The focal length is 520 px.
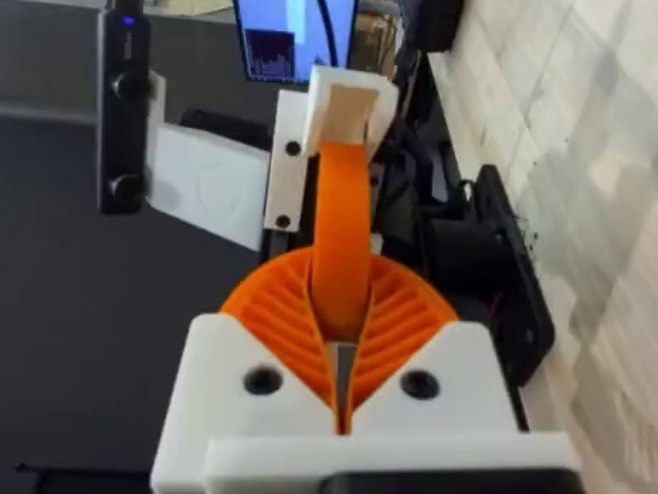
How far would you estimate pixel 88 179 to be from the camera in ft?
9.42

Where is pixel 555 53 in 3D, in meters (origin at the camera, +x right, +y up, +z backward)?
(0.168, 0.144, -0.384)

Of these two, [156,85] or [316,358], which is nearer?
[316,358]

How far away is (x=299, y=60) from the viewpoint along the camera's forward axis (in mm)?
1749

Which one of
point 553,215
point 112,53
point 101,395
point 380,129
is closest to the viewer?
point 380,129

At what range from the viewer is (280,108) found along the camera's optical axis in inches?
10.12

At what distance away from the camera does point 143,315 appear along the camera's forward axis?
239.0 centimetres

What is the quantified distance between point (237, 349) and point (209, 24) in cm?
315.1

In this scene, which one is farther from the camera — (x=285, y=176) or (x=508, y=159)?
(x=508, y=159)

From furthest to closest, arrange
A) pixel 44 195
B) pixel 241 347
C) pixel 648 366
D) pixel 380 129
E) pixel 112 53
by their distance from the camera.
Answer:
pixel 44 195 → pixel 112 53 → pixel 648 366 → pixel 380 129 → pixel 241 347

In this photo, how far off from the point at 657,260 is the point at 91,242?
8.905ft

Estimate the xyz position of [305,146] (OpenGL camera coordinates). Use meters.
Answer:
(-0.011, 0.048, -0.246)

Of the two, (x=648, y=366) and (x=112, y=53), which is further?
(x=112, y=53)

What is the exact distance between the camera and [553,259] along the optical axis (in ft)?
1.18

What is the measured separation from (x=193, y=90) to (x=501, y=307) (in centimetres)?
310.0

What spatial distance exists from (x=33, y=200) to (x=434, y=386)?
119.05 inches

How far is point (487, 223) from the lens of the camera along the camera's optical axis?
17.25 inches

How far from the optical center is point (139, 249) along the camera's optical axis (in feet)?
8.64

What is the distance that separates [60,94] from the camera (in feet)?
10.02

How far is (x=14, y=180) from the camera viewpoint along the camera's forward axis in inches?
108.77

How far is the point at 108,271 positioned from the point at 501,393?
2.62m

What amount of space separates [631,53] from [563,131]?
7.4 centimetres

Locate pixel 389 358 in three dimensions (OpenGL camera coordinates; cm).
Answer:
(1.8, -3.3, -15.3)
